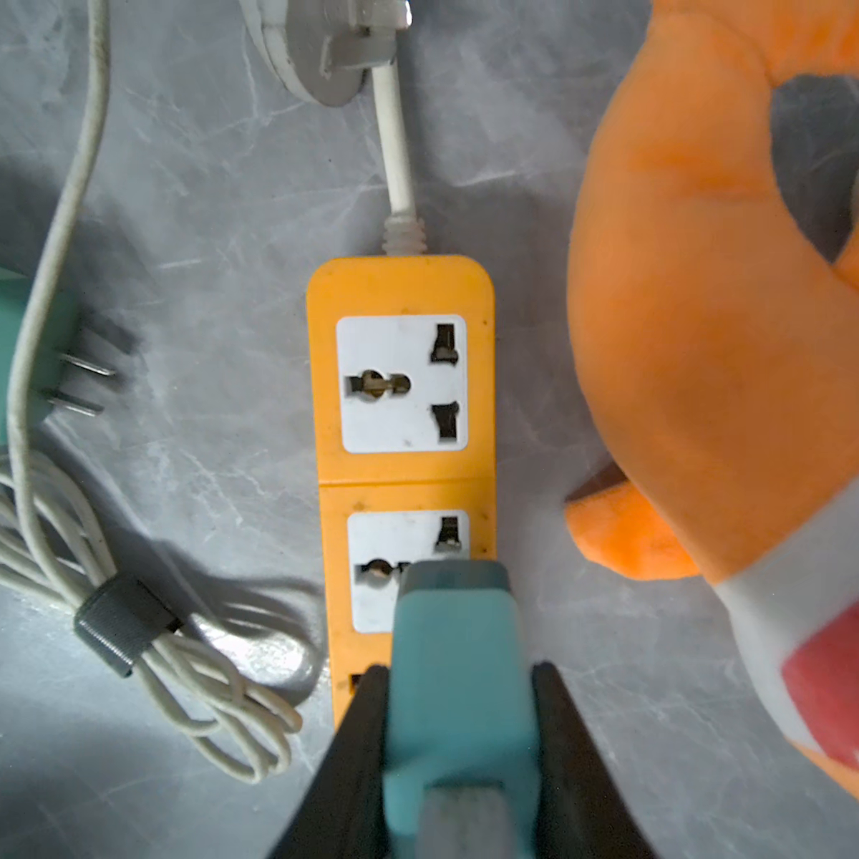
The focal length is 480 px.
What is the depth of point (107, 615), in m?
0.150
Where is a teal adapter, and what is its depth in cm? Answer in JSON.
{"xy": [454, 670], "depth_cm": 7.8}
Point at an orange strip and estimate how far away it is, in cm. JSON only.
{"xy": [399, 290], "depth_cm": 12.4}
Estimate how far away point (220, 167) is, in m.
0.147
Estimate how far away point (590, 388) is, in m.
0.125
